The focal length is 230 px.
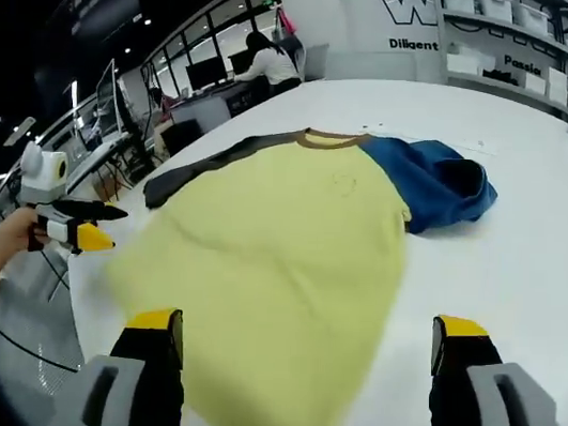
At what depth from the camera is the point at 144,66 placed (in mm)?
4455

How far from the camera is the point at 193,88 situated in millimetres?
2320

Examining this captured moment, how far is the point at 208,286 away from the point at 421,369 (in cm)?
19.5

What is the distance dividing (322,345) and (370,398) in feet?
0.17

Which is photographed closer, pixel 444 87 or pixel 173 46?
pixel 444 87

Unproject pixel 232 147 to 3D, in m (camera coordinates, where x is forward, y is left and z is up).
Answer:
(0.442, 0.107, 0.134)

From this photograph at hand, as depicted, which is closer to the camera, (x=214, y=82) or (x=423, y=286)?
(x=423, y=286)

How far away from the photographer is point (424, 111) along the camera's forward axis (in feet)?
1.36

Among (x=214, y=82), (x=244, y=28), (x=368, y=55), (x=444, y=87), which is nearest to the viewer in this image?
(x=444, y=87)

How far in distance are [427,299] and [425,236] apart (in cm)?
6.7

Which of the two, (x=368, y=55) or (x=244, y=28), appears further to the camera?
(x=244, y=28)

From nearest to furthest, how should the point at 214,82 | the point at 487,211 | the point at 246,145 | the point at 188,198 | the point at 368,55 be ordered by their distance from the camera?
the point at 487,211 < the point at 188,198 < the point at 246,145 < the point at 368,55 < the point at 214,82

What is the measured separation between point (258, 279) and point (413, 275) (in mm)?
134

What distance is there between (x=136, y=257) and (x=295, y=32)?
2690 millimetres

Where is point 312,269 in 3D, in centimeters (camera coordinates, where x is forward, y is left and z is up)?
(18.8, -2.4, -4.8)

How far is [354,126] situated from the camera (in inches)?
16.04

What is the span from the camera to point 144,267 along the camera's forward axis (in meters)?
0.25

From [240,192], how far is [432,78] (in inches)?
99.31

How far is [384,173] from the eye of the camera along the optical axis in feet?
0.86

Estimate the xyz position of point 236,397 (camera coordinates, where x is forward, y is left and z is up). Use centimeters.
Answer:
(11.7, 3.7, -12.9)

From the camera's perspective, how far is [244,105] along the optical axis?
6.774 feet

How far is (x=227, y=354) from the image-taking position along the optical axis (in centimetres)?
14.6

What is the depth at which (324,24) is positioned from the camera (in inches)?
67.93
